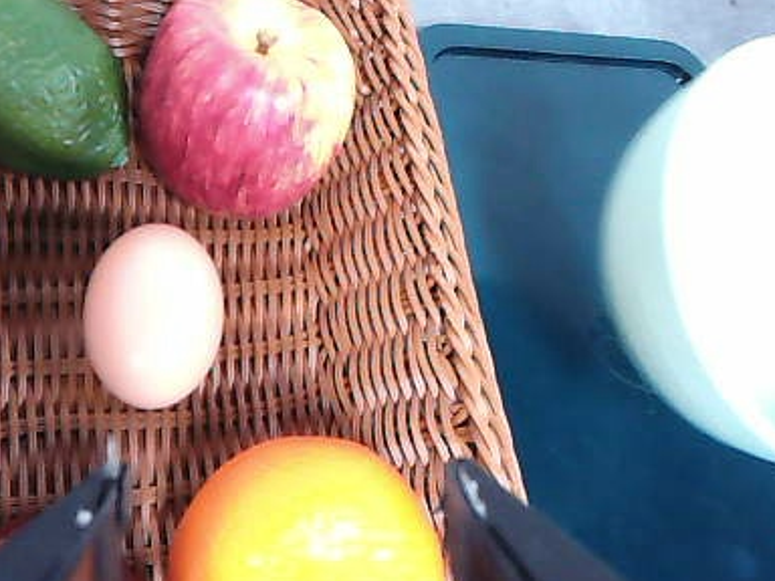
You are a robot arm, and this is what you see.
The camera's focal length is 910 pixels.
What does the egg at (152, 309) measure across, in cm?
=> About 4.2 centimeters
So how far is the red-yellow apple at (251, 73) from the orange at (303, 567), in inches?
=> About 5.6 inches
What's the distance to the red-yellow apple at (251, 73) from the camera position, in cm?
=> About 27.8 centimeters
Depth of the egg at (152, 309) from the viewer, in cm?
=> About 27.4 centimeters
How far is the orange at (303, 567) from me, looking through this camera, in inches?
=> About 9.5 inches
